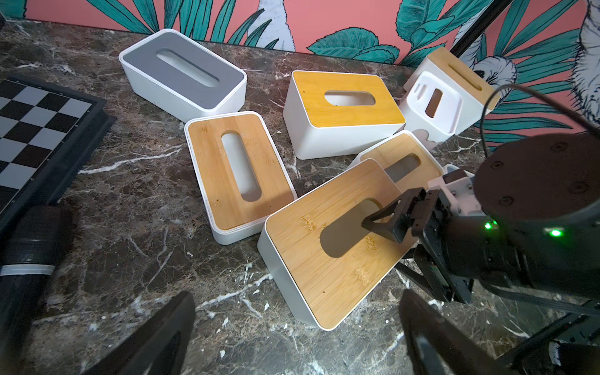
> To center the gripper on the small bamboo box located at [244, 182], go left or right? Answer in a sentence.
That's left.
> how far in front of the tool tip is the small bamboo box located at [244, 182], along the approach
(Unit: inches) Answer in a sentence.
I'd say 8 in.
